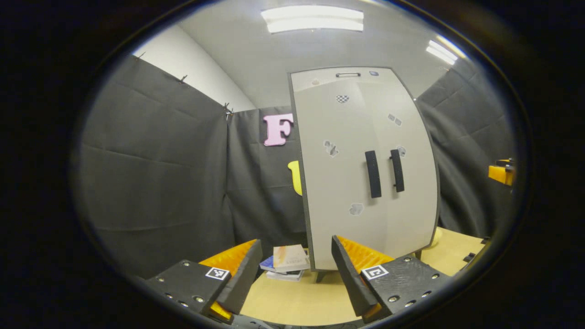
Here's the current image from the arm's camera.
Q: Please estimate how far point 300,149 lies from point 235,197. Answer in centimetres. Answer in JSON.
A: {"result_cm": 82.2}
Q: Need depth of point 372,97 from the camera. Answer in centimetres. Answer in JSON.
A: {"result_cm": 42.6}
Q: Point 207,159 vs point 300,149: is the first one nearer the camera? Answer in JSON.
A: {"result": false}
